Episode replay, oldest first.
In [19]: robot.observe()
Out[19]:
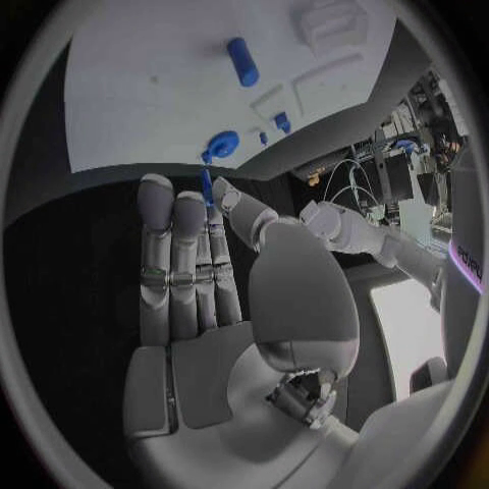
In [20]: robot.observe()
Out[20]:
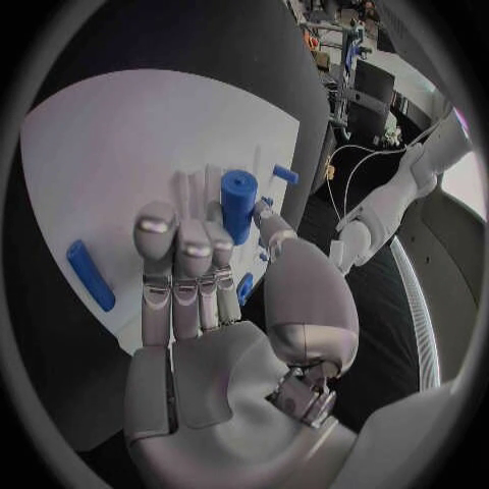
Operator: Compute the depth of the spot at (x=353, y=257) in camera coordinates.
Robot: 249 mm
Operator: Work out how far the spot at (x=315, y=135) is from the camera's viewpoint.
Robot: 364 mm
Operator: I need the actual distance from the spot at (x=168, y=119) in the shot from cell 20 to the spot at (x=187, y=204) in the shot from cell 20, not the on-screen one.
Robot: 61 mm
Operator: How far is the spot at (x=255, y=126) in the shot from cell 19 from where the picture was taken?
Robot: 218 mm
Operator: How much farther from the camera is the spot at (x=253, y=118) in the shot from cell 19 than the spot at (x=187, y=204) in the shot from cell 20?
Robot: 75 mm
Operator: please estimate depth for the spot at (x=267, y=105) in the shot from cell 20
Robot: 145 mm
